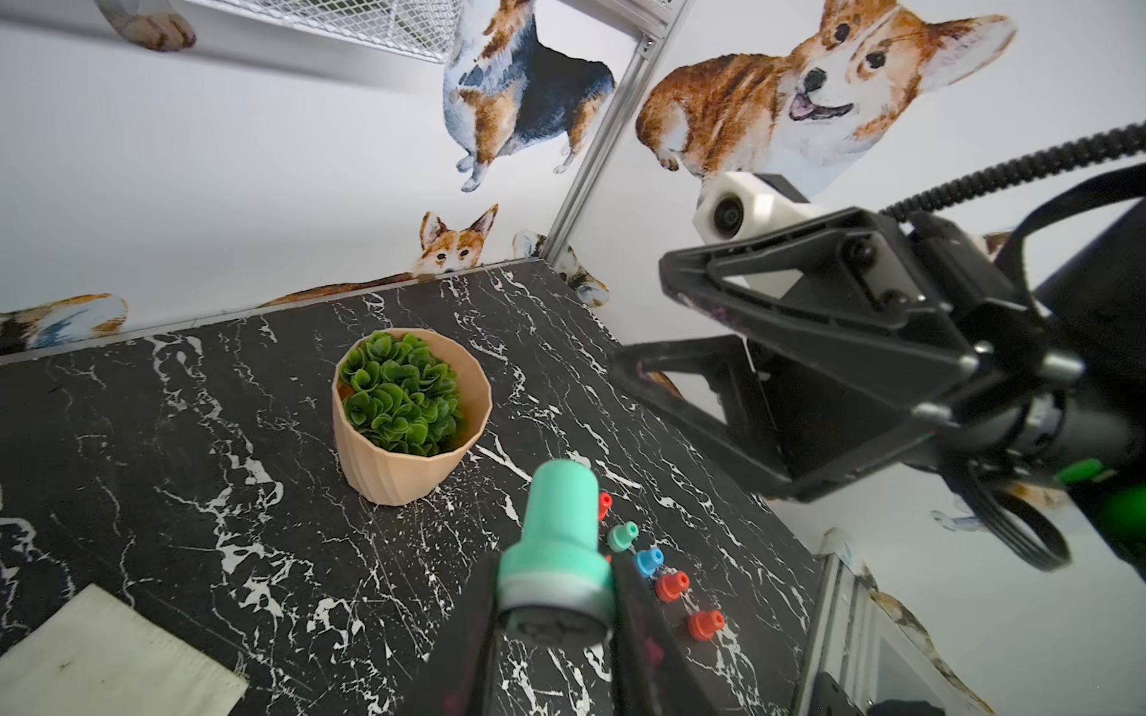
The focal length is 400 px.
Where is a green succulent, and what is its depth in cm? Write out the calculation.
Position in the image: (403, 409)
Edges: (344, 400), (456, 387)
Size in pixels = √((456 - 344)² + (400 - 387)²) = 113 px
Actual size ≈ 9.9 cm
Distance = focal length × actual size / size in pixels = 400 × 9.9 / 113 = 35.0 cm
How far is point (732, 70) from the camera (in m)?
0.579
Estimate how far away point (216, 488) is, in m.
0.352
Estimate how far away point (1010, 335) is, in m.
0.113
